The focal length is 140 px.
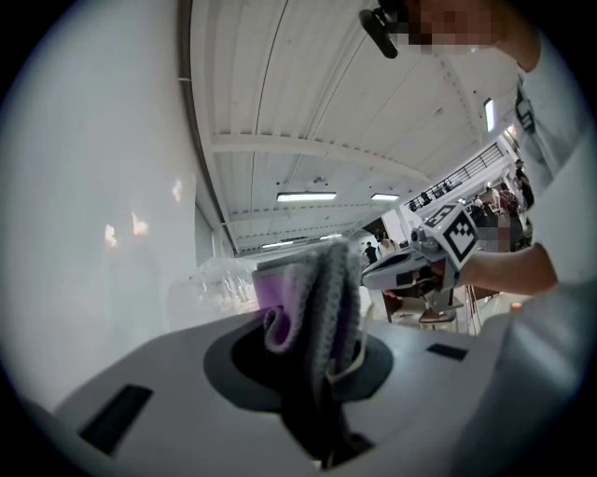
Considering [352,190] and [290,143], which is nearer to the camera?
[290,143]

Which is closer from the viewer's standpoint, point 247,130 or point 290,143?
point 247,130

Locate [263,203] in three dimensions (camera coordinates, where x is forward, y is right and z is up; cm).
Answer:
(288.0, -73.0, 74.7)

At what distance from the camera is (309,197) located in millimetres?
2485

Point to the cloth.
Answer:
(315, 303)

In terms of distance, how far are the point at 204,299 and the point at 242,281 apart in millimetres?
74

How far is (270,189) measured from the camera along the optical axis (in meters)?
2.494

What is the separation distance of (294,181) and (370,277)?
251.0 cm

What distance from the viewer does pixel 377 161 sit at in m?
2.082

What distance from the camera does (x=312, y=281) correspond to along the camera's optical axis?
66 mm

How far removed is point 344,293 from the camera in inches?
2.56

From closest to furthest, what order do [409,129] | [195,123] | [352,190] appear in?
[195,123] → [409,129] → [352,190]

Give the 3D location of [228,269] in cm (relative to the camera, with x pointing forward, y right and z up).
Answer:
(25.1, -13.4, -6.0)

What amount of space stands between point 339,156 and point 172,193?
2003 millimetres

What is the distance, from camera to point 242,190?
228.6 centimetres

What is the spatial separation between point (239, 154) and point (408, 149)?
9.917 feet

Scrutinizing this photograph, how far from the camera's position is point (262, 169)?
6.423 ft

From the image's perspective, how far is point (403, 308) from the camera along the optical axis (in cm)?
186.6
